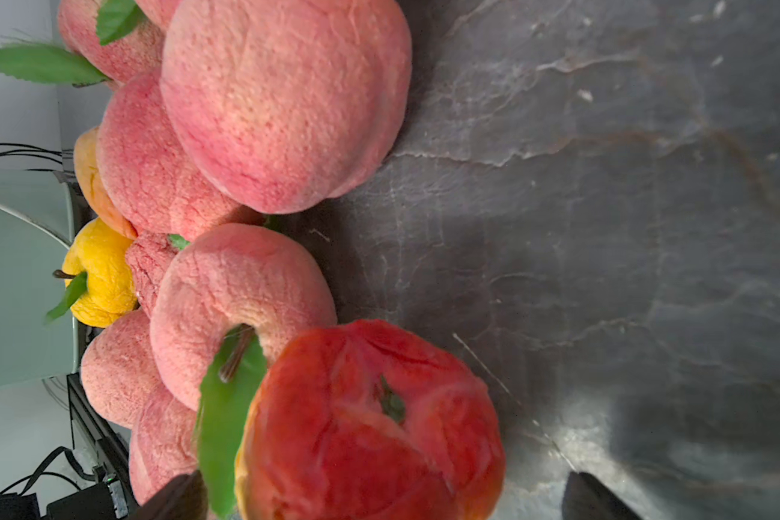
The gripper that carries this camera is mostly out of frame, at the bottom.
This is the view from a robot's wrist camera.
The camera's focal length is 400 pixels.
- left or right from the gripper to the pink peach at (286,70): left
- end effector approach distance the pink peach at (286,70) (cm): 4
